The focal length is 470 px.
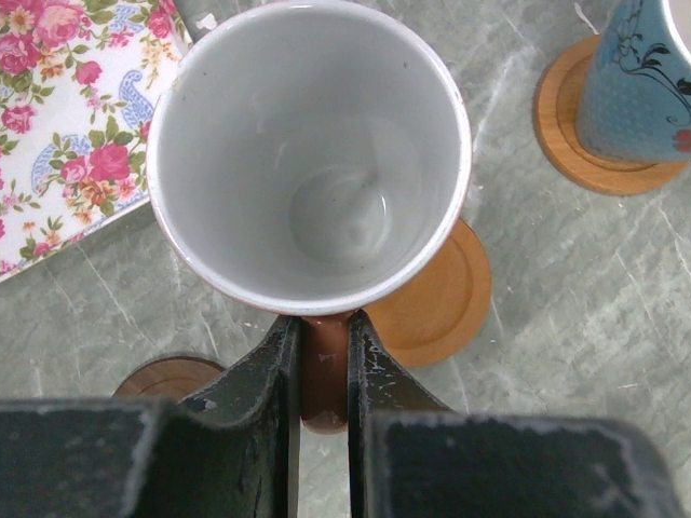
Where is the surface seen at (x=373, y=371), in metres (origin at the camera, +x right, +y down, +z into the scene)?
(0.005, 0.022, 0.092)

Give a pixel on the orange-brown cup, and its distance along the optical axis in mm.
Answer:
[309, 151], 167 mm

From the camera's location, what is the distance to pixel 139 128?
0.27m

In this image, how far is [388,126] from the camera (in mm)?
147

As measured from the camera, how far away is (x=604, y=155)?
239 millimetres

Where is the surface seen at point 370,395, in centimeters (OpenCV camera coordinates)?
(0.4, 2.3, 8.0)

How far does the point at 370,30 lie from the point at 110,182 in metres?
0.21

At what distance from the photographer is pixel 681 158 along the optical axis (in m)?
0.20

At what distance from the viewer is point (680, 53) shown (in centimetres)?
14.7

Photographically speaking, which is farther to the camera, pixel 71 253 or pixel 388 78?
pixel 71 253

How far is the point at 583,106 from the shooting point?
227 millimetres

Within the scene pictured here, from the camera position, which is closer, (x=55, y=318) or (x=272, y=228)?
(x=272, y=228)

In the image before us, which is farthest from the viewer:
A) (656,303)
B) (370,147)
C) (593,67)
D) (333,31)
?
(656,303)

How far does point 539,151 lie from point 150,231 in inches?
8.85

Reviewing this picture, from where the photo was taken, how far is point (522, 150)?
25.8cm

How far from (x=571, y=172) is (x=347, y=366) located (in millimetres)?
207

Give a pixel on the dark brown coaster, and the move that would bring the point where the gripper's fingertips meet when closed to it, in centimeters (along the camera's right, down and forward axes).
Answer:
[168,378], offset (-9.1, 4.6, 10.4)

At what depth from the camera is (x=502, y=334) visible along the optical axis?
0.25m

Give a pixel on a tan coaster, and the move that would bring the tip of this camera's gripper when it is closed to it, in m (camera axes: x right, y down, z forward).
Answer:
(438,297), offset (0.054, 0.002, 0.098)

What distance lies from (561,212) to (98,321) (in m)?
0.27
